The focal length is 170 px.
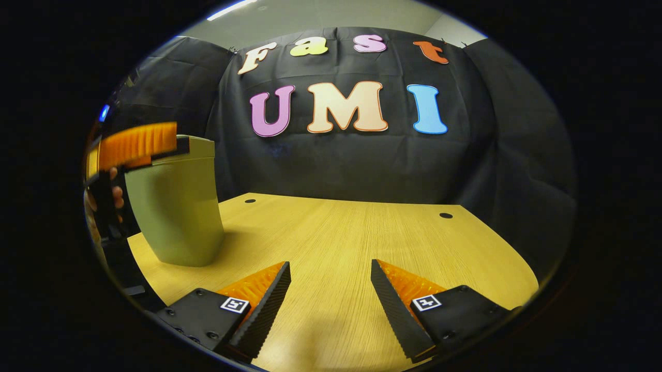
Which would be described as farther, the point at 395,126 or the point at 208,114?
the point at 208,114

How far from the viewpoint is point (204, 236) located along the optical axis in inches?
9.80

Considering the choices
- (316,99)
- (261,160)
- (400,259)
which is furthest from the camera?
(261,160)

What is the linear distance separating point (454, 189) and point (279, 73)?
1.171 metres

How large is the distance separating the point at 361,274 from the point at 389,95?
0.781 metres

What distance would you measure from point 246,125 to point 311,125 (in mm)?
415

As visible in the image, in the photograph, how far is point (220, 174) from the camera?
2.843 feet

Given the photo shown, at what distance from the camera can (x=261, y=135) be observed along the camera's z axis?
797 millimetres

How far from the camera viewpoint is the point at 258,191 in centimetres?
89.4

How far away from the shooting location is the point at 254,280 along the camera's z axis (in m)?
0.100

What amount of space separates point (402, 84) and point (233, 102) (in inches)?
39.22

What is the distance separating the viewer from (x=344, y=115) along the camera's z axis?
0.678 m

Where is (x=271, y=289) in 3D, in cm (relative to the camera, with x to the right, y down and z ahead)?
(-4.2, 7.8, 9.0)

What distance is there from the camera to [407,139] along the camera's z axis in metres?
0.633

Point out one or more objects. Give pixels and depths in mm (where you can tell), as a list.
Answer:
- bin (181, 222)
- wooden table (351, 232): 427 mm

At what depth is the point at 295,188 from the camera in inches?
32.46

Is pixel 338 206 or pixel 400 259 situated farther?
pixel 338 206

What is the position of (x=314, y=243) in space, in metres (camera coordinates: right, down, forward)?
(-0.041, 0.141, 0.376)
